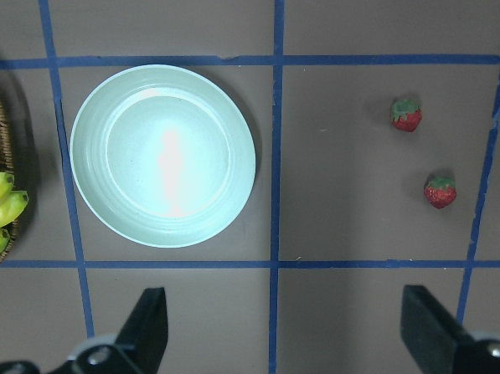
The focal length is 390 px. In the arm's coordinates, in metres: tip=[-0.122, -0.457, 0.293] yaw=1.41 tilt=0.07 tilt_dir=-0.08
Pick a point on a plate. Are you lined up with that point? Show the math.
Plate: pixel (162, 147)
Going straight down, the gripper lands at: (269, 160)
Offset right in the picture ≈ -0.118 m
Offset up in the picture ≈ 0.017 m
Picture right, in the arm's axes = (cos(yaw), sin(yaw)) = (cos(1.41), sin(1.41)) = (0.160, 0.987)
Picture up, in the arm's axes = (-sin(yaw), cos(yaw)) = (-0.987, 0.160)
Move = offset right · picture right + offset up · picture up = -0.118 · (0.160, 0.987) + 0.017 · (-0.987, 0.160) = (-0.036, -0.114) m
Goal = tip + move = (-0.122, -0.457) + (-0.036, -0.114) = (-0.158, -0.571) m
Length of the move = √((-0.036)² + (-0.114)²) = 0.120 m
Lined up (within 0.02 m)? 0.120 ≥ 0.02, so no
